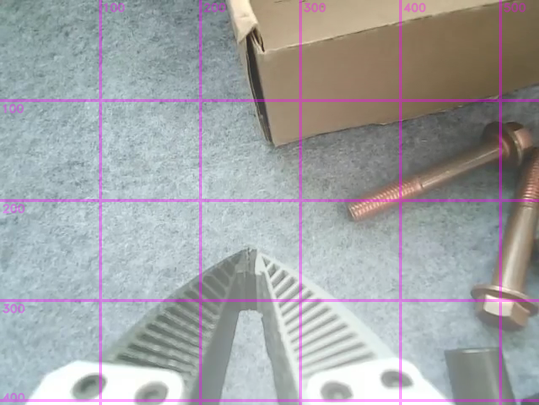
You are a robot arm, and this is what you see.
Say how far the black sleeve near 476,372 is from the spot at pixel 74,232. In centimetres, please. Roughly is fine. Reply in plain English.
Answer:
distance from the black sleeve near 476,372 to the spot at pixel 74,232 is roughly 16 cm
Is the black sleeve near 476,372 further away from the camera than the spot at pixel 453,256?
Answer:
No.
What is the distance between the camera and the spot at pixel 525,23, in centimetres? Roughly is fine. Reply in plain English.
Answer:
The spot at pixel 525,23 sits 13 cm from the camera.
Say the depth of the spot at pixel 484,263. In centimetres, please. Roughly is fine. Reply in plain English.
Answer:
Looking through the camera, the spot at pixel 484,263 is about 15 cm away.
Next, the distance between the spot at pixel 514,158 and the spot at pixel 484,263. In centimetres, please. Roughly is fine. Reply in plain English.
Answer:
The segment joining the spot at pixel 514,158 and the spot at pixel 484,263 has a length of 4 cm.
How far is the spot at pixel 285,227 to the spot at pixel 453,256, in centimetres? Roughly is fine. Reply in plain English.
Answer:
The distance of the spot at pixel 285,227 from the spot at pixel 453,256 is about 7 cm.
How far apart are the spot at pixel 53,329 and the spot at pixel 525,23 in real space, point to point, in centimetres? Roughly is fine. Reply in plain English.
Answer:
The actual distance between the spot at pixel 53,329 and the spot at pixel 525,23 is close to 21 cm.
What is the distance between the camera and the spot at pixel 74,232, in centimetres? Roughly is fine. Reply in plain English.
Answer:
The spot at pixel 74,232 sits 17 cm from the camera.
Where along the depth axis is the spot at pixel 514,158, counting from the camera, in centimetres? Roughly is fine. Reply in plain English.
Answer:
Seen from the camera, the spot at pixel 514,158 lies at a depth of 15 cm.
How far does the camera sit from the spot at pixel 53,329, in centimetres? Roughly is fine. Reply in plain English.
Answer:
The z-distance from the camera to the spot at pixel 53,329 is 15 cm.
